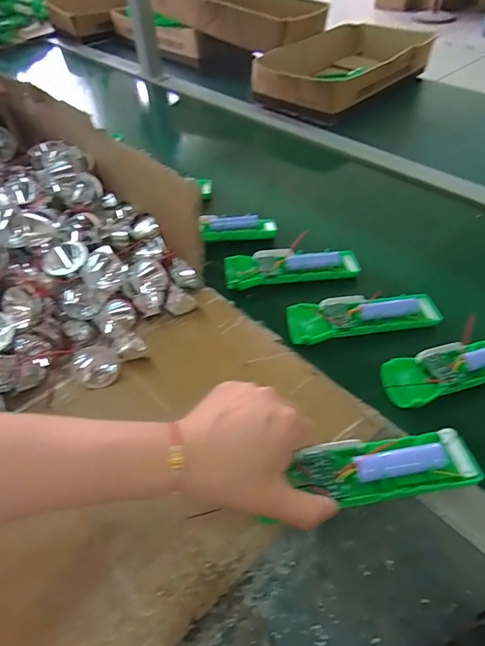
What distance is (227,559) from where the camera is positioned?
0.32m

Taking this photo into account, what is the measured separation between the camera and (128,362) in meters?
0.45

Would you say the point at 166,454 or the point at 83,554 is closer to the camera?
the point at 166,454

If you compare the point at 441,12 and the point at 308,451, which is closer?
the point at 308,451

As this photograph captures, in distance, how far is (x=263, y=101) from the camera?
0.83m

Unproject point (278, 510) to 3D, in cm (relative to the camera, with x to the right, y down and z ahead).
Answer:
(2.2, 11.4, 26.4)

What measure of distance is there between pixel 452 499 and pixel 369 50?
94.8cm

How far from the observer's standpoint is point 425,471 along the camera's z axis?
30.6cm

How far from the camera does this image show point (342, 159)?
0.80 meters

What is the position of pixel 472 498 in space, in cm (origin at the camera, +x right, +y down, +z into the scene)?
(18.2, 13.9, 34.3)

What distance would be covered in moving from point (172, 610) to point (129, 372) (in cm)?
21.6

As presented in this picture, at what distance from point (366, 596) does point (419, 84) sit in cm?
92.9

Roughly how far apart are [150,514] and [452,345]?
312 mm

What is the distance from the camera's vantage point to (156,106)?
1.06 meters

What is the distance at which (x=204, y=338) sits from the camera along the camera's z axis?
469mm

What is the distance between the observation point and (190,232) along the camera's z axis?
1.557 ft

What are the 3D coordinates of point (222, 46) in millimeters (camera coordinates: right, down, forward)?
(-42, -588, 921)

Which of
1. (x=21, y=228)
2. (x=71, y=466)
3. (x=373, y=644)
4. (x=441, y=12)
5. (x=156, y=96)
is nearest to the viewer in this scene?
(x=71, y=466)

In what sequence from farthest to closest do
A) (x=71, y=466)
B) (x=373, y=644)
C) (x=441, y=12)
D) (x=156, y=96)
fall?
1. (x=441, y=12)
2. (x=156, y=96)
3. (x=373, y=644)
4. (x=71, y=466)

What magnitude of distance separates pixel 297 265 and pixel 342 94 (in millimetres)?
391

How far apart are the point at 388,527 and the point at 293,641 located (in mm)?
105

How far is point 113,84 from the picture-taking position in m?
1.40

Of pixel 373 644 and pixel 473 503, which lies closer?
pixel 373 644
